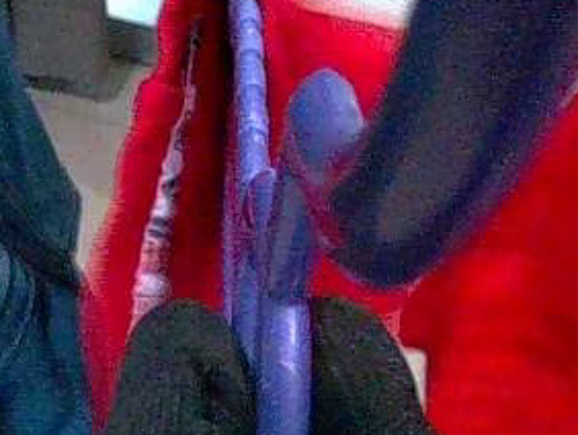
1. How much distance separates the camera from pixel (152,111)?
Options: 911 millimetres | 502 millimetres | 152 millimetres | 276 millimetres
152 millimetres
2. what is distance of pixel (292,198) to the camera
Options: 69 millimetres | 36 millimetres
69 millimetres
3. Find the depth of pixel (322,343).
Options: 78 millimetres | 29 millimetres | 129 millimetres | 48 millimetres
78 millimetres
